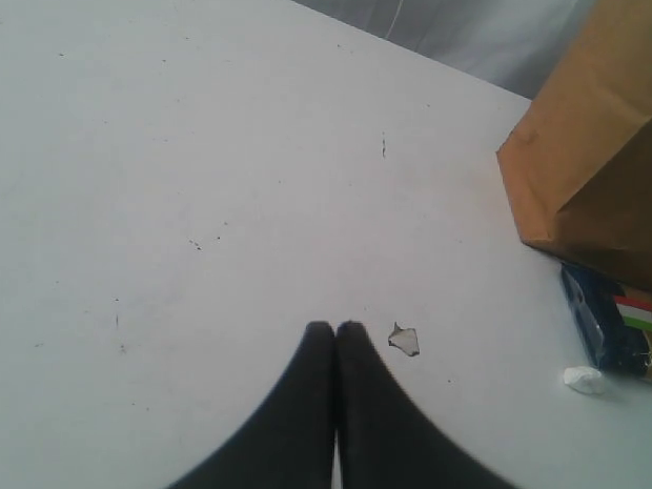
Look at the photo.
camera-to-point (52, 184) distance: 12 inches
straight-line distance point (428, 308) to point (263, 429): 11 inches
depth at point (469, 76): 26 inches
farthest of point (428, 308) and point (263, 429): point (428, 308)
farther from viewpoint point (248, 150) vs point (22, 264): point (248, 150)
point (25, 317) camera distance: 10 inches
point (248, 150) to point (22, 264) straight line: 7 inches
